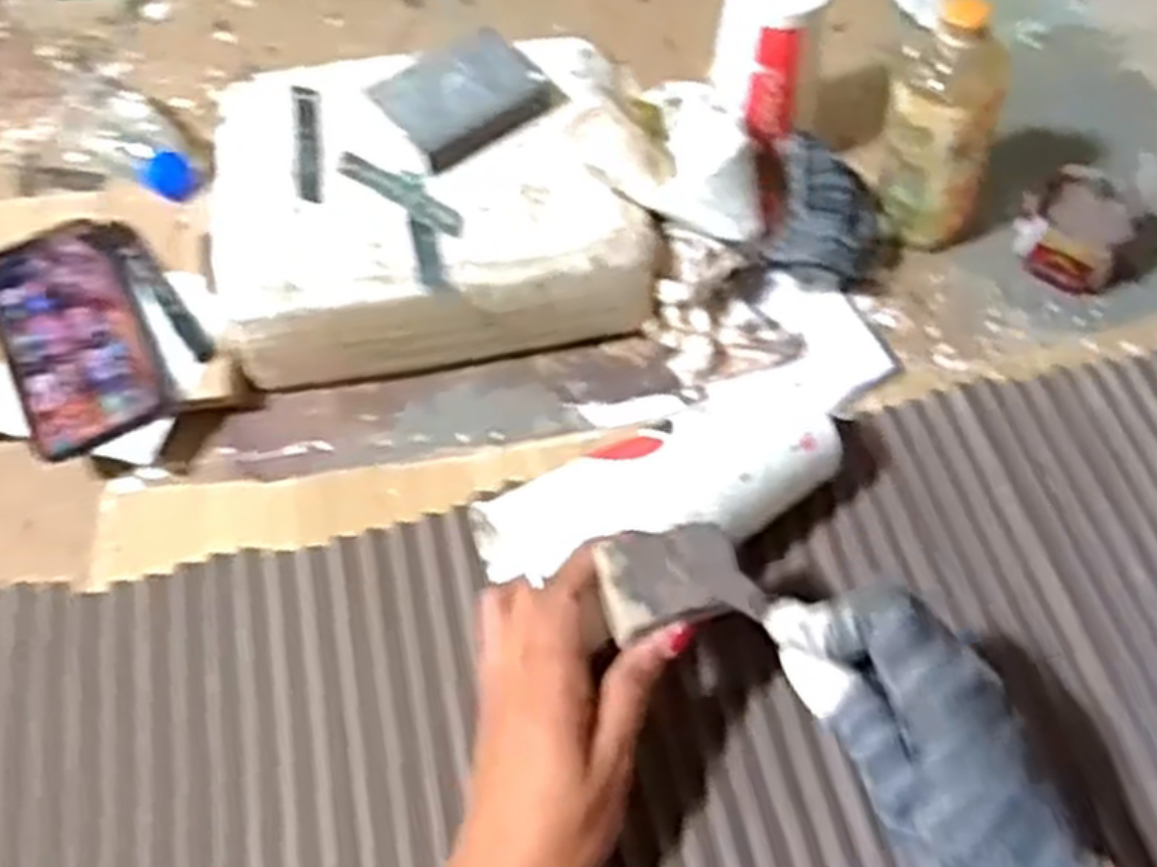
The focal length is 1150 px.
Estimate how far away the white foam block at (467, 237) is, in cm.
75.2
